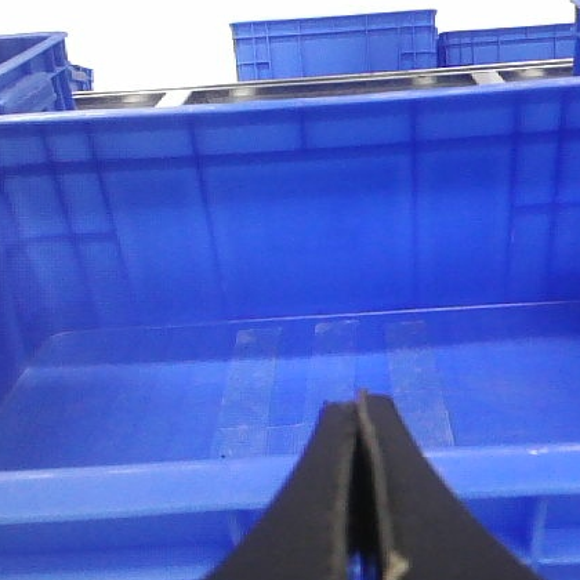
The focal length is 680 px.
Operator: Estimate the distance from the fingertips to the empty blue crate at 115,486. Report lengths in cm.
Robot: 6.7 cm
